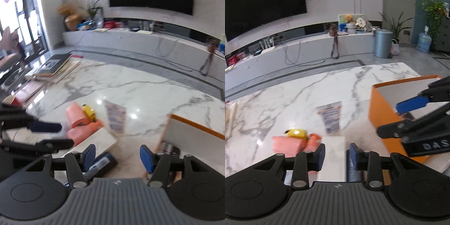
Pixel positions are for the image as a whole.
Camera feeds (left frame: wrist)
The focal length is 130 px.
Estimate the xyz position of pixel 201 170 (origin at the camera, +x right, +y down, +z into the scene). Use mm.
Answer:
(58, 37, 64)

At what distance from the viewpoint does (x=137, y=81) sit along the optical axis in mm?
519

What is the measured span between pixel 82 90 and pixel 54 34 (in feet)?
8.047

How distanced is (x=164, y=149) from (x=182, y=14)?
5.690 ft

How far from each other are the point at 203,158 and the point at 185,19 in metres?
1.712

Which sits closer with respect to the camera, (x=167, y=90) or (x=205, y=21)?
(x=167, y=90)

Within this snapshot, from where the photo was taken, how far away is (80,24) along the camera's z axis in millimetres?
1865

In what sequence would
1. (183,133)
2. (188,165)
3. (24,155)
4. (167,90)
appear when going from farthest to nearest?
(167,90)
(183,133)
(24,155)
(188,165)

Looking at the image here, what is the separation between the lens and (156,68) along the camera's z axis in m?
1.348

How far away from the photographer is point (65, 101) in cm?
46.7

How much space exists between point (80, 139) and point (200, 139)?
284mm

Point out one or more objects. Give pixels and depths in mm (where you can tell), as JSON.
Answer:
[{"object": "orange-rimmed white box", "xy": [213, 133], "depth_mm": 202}, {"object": "flat white box", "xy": [99, 140], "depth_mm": 313}, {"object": "black case", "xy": [170, 152]}, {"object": "dark grey case", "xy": [103, 162], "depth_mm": 270}]

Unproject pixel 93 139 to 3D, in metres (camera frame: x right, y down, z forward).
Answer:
(-0.048, 0.067, 0.316)

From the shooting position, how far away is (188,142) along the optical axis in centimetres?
26.0

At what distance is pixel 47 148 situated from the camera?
12.7cm

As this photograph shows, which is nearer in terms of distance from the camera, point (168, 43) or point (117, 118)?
point (117, 118)

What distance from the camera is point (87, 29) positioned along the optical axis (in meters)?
1.839

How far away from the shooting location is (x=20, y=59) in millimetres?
1348
